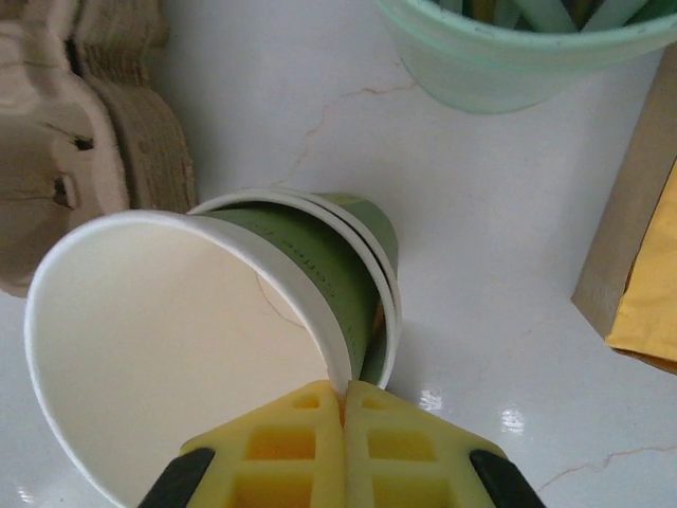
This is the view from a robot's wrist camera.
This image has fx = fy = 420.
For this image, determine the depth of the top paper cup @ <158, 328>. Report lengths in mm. Approximately 141mm.
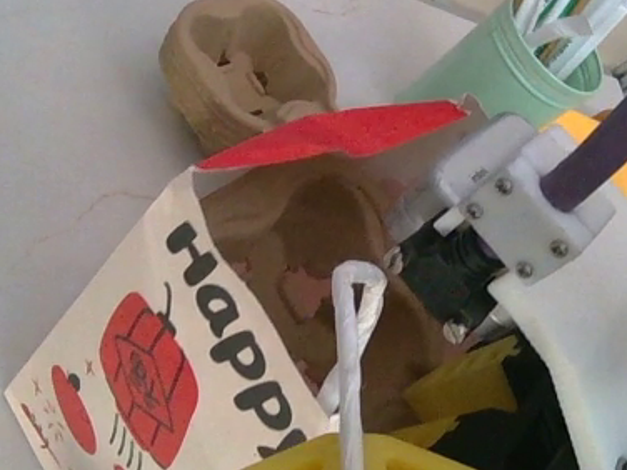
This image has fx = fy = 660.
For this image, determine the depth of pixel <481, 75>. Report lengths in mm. Approximately 513mm.
